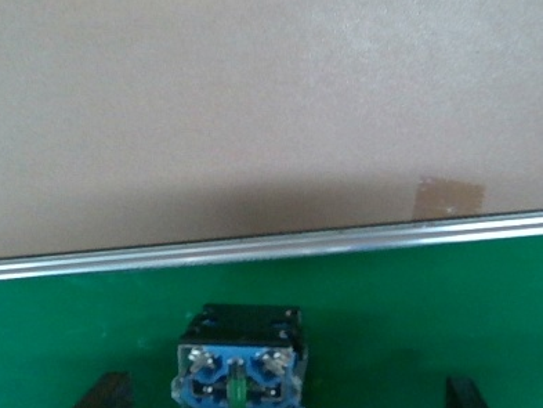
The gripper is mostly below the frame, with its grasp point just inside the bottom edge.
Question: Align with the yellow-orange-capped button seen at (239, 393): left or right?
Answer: left

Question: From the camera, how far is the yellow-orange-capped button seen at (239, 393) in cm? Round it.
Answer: 14 centimeters

